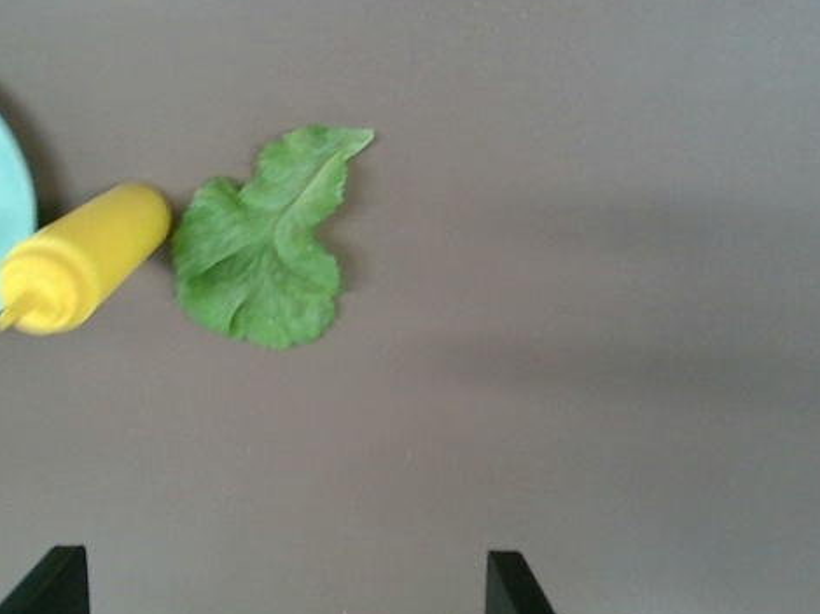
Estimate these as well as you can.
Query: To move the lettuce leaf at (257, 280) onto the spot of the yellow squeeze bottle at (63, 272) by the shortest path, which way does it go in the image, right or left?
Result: left
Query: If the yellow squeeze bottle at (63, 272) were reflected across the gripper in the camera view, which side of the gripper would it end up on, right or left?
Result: right
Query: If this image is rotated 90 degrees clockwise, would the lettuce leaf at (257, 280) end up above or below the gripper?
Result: above
